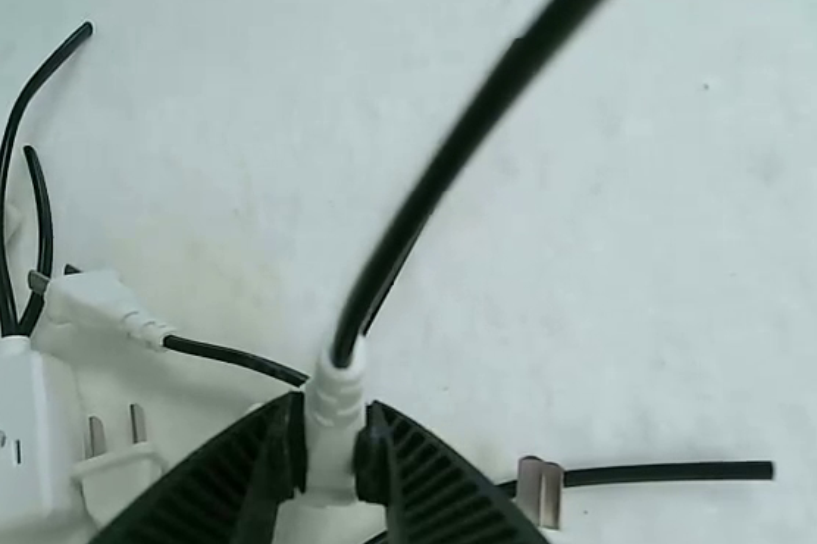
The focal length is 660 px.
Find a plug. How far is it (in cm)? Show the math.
Location: (18, 416)
Endpoints: (15, 337), (23, 526)
Span in pixels = sqrt((23 - 15)^2 + (526 - 337)^2) = 189 px
Real span ≈ 5.5 cm
Depth = focal length * real span / span in pixels = 660 * 5.5 / 189 = 19.2 cm
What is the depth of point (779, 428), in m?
0.161
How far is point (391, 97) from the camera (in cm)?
21.3
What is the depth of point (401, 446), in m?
0.121
